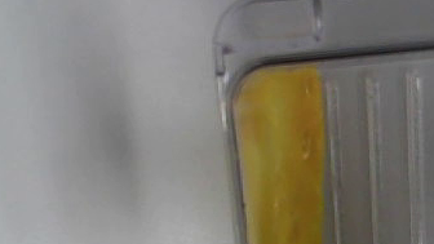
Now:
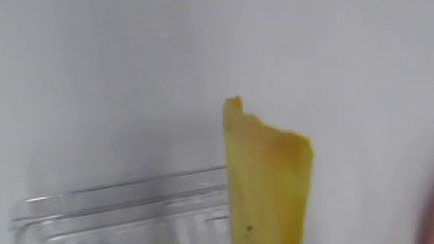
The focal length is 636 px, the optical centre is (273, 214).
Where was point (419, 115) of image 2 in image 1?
out of view
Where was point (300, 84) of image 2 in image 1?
out of view
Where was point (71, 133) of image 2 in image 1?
out of view
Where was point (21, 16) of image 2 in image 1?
out of view
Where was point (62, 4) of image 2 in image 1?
out of view
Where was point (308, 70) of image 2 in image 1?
out of view
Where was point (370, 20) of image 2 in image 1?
out of view
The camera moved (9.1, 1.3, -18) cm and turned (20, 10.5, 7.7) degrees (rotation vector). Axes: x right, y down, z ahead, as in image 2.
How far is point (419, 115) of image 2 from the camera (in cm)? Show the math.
Same point in image 1: out of view, so can't triangulate
Estimated depth ≈ 40.9 cm
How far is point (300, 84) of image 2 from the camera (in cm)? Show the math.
Same point in image 1: out of view, so can't triangulate
Estimated depth ≈ 39.2 cm
